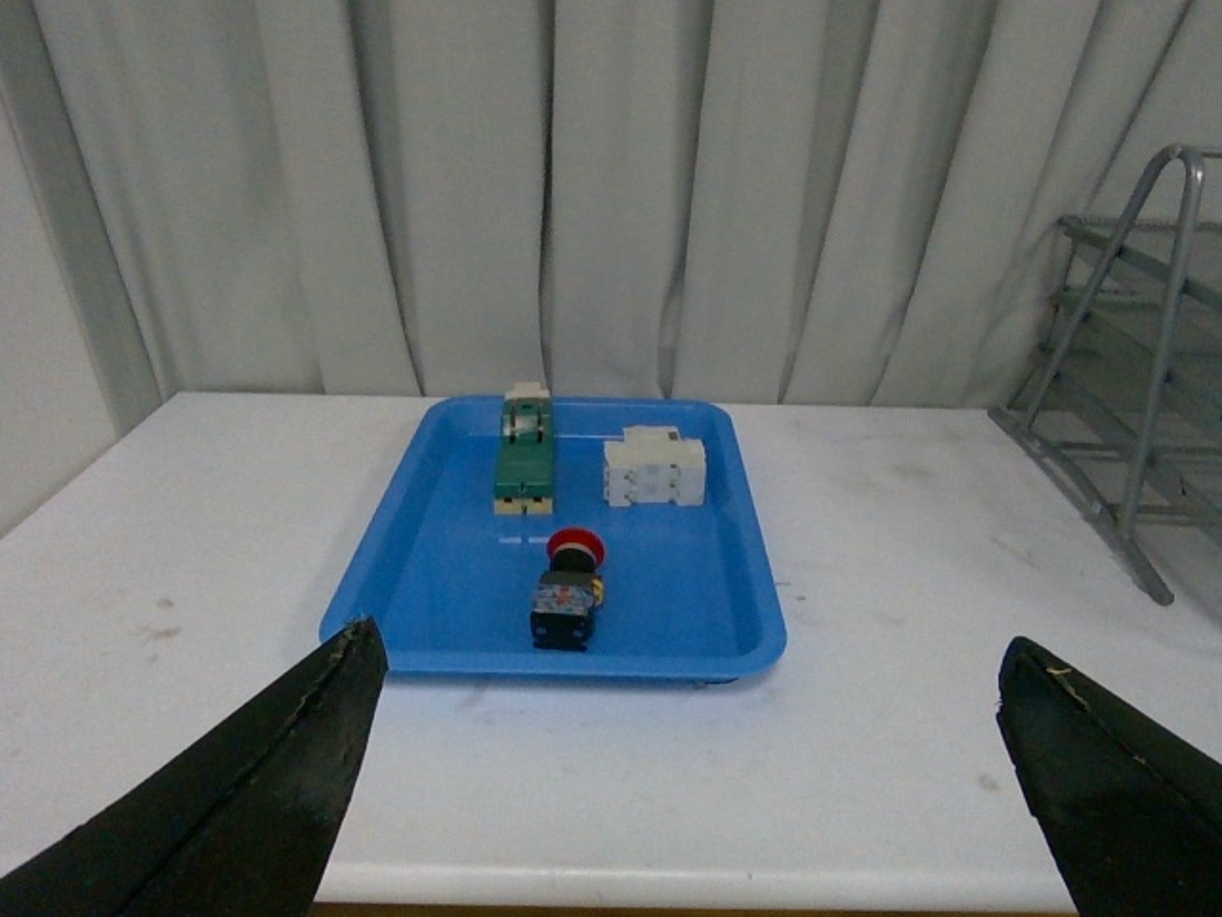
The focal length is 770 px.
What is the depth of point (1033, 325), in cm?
69.3
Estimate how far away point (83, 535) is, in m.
0.553
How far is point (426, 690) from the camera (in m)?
0.435
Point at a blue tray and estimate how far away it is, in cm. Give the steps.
Position in the image: (443, 568)
Edge pixels: (366, 533), (763, 543)
Apparent span = √((763 − 366)² + (543 − 533)²) = 397 px
Physical span ≈ 26.2 cm
Distance = focal length × physical span ÷ apparent span = 770 × 26.2 ÷ 397 = 50.8 cm
